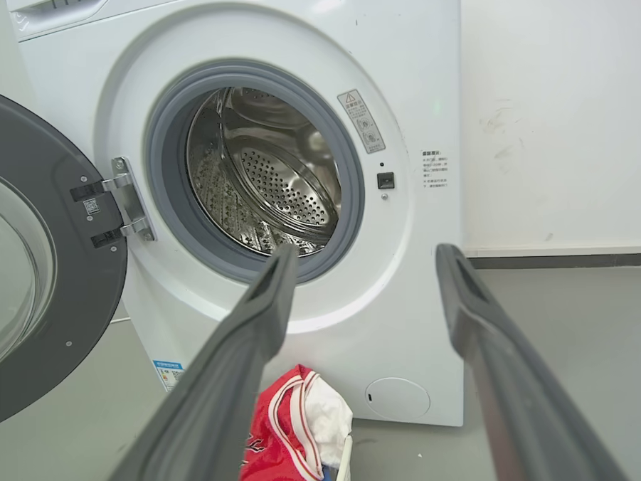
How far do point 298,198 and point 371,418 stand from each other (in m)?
0.540

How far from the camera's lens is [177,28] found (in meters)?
0.455

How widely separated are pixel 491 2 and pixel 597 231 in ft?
2.248

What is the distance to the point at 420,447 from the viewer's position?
61.4cm

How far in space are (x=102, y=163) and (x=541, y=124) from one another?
0.971m

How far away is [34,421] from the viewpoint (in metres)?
0.875

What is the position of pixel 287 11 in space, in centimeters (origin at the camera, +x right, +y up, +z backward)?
(-3.8, 25.6, -39.2)

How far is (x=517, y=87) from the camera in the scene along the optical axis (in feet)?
2.750

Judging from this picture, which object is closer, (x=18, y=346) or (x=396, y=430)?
(x=18, y=346)

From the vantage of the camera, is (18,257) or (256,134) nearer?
(18,257)

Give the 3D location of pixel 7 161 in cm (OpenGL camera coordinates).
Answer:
(-39.3, 9.9, -47.2)

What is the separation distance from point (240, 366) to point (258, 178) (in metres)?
0.891

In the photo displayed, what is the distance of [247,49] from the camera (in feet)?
1.444

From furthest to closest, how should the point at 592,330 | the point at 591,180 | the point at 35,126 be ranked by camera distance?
the point at 591,180, the point at 592,330, the point at 35,126

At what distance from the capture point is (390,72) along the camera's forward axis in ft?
1.263

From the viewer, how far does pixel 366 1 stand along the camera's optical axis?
0.363 m

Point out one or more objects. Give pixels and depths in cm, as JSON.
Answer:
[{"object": "door", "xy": [16, 159], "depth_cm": 47.6}, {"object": "dark skirting", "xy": [577, 260], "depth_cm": 97.4}]

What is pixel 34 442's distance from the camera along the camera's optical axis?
2.663 ft
